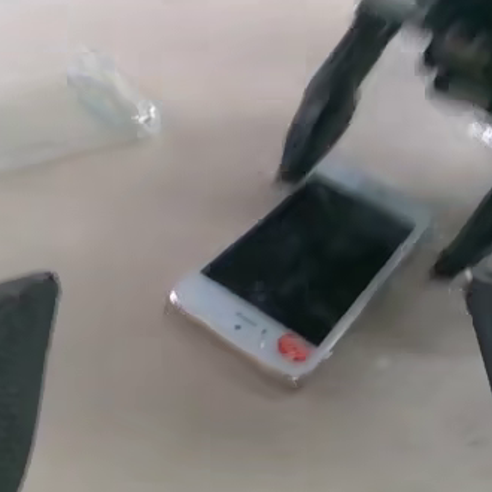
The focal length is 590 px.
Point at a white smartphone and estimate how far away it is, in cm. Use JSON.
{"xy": [288, 288], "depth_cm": 21.7}
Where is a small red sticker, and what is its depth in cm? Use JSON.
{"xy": [294, 349], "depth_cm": 19.9}
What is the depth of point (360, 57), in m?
0.228
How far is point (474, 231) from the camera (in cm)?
20.9
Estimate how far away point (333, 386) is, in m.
0.192
